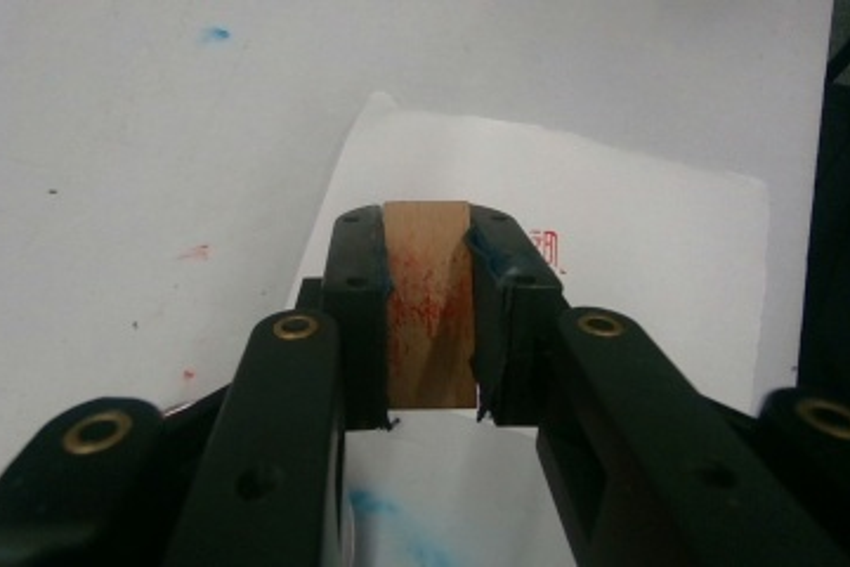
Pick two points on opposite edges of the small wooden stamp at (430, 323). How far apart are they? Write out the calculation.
True span ≈ 4.1 cm
Endpoints: (427, 200), (432, 406)
Span in pixels = √((432 − 427)² + (406 − 200)²) = 206 px
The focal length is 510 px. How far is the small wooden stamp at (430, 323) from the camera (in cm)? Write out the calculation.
Depth = focal length × true span / span in pixels = 510 × 4.1 / 206 = 10.2 cm
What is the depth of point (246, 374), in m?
0.07
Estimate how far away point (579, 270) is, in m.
0.17
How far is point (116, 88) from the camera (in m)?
0.21
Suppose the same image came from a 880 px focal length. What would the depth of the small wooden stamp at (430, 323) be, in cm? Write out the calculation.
Depth = focal length × true span / span in pixels = 880 × 4.1 / 206 = 17.5 cm
